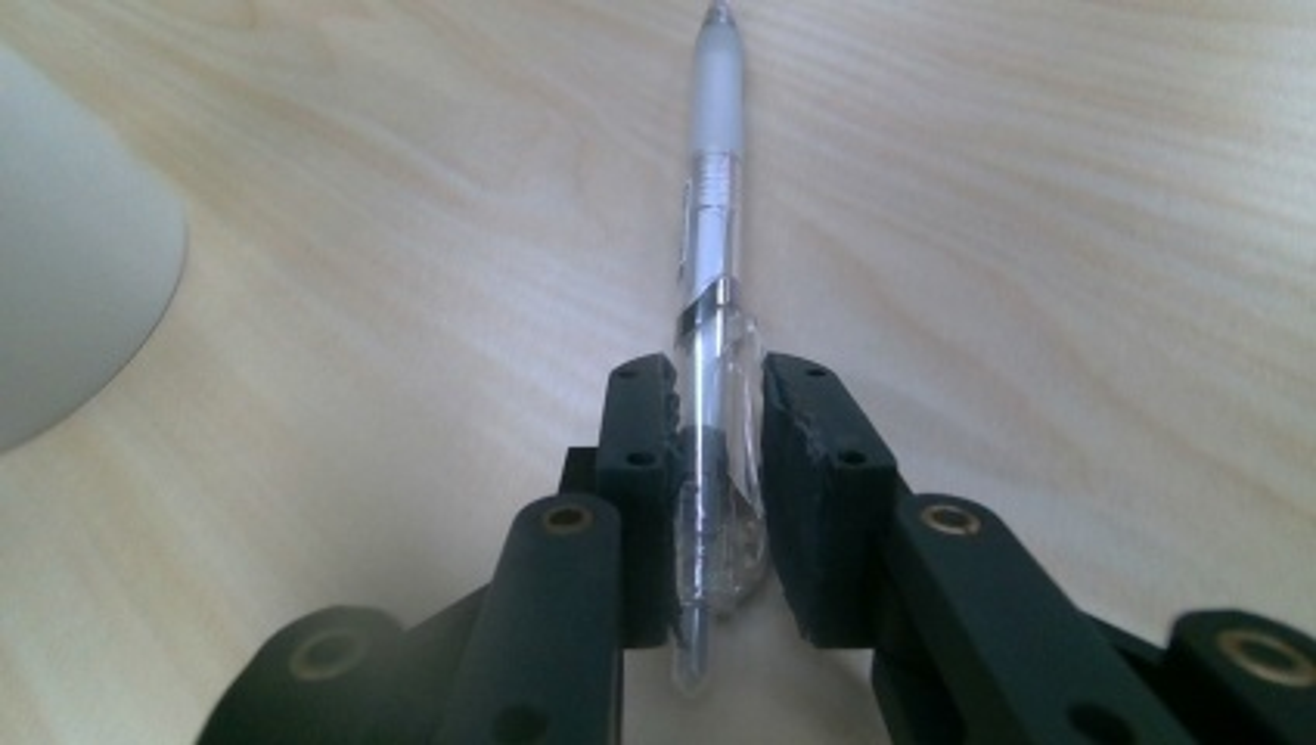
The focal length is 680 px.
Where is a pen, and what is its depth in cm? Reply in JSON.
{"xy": [718, 504], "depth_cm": 9.1}
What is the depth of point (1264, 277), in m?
0.115
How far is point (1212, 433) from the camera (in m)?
0.105
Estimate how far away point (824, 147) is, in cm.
14.3
